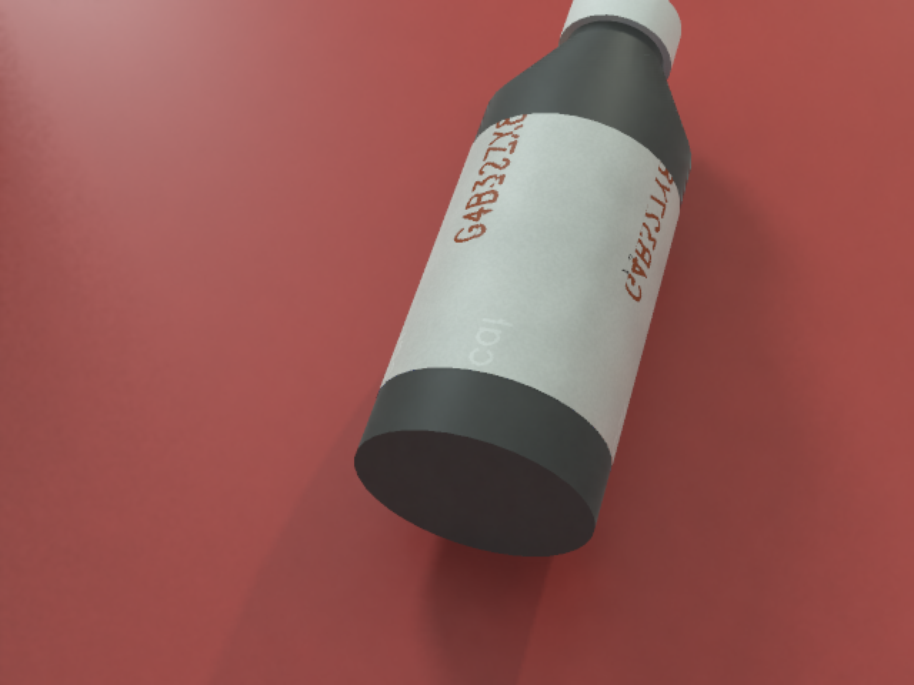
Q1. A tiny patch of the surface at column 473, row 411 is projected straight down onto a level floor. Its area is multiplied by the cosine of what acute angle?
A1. Around 2°

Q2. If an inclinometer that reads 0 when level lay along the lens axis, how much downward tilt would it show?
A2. Around 57°

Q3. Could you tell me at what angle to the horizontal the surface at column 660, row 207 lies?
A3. Around 62°

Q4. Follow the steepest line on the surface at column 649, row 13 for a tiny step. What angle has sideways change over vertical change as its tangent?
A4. Around 60°

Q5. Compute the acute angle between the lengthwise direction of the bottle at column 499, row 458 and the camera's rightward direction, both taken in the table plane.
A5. Around 73°

